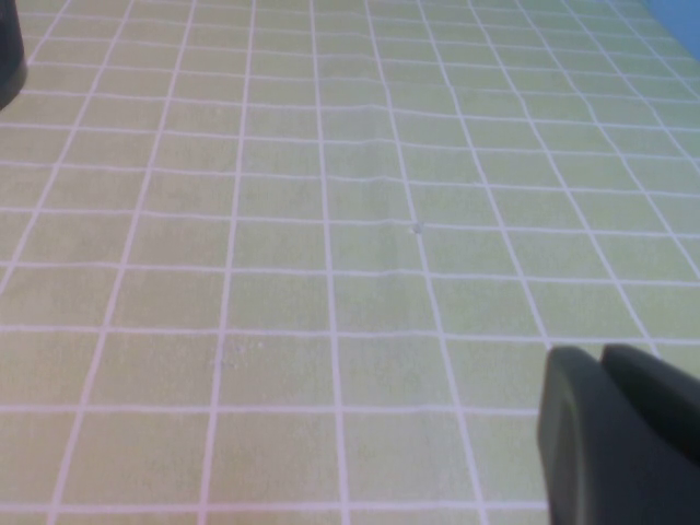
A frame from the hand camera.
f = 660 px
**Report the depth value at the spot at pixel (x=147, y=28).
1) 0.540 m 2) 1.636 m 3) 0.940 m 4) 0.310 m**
1) 0.540 m

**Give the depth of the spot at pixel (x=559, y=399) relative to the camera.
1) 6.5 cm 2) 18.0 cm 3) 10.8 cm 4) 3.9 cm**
3) 10.8 cm

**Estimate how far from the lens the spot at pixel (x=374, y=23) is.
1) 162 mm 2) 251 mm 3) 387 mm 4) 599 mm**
4) 599 mm

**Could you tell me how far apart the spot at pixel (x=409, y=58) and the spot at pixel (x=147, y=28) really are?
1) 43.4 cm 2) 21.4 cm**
2) 21.4 cm

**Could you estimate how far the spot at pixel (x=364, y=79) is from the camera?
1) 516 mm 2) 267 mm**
1) 516 mm

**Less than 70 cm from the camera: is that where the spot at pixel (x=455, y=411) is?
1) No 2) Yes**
2) Yes

